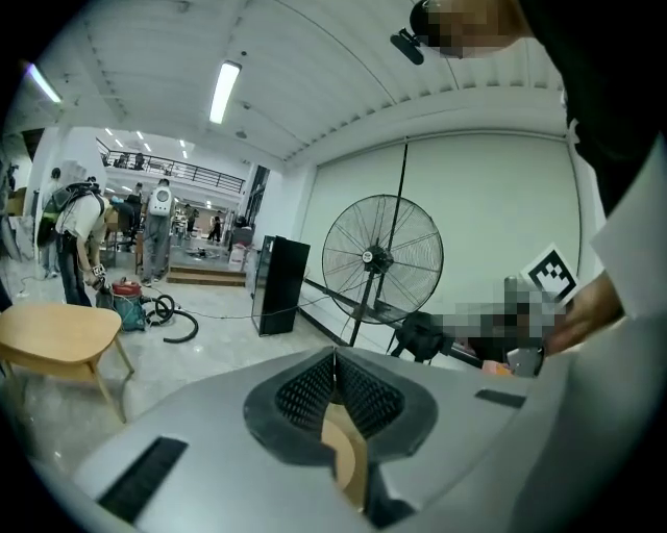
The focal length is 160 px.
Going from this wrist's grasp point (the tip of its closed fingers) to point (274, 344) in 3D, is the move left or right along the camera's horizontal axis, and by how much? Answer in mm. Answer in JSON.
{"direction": "left", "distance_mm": 625}

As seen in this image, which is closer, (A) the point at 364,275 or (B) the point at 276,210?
(A) the point at 364,275

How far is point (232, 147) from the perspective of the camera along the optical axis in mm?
2560

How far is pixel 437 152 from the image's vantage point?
1.293 metres

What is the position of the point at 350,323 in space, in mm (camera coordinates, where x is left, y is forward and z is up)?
(-197, 1699, -630)

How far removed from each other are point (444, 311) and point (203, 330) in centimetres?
237.6

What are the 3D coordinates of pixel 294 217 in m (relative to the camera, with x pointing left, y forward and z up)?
(0.725, 2.837, 0.943)

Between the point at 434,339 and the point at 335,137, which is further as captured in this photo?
the point at 335,137

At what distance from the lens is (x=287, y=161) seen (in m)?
3.333

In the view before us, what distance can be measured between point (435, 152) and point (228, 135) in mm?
3724

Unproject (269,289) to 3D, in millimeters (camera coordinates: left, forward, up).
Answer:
(634, 1499, -228)

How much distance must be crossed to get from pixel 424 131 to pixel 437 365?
239.4 centimetres

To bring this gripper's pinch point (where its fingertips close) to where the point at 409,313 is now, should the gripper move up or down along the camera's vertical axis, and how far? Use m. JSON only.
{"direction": "down", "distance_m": 0.204}

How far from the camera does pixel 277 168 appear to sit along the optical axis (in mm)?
3387

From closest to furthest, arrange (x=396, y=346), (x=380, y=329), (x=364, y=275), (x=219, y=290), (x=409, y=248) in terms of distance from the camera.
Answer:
1. (x=409, y=248)
2. (x=364, y=275)
3. (x=396, y=346)
4. (x=380, y=329)
5. (x=219, y=290)

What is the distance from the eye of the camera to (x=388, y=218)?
0.904 meters

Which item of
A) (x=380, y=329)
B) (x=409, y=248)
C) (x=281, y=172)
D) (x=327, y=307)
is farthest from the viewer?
(x=281, y=172)

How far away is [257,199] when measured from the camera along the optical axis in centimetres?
541.0

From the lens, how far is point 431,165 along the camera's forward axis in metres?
1.346

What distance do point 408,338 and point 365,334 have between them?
46.7 cm

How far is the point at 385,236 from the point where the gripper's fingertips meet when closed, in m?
0.912

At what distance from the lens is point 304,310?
7.650ft

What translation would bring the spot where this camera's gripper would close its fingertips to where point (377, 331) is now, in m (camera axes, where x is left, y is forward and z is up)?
(-0.435, 1.354, -0.587)

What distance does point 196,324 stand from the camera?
1332 mm

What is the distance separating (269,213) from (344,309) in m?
3.701

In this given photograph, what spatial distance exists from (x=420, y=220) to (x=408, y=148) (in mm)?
1469

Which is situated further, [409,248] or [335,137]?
[335,137]
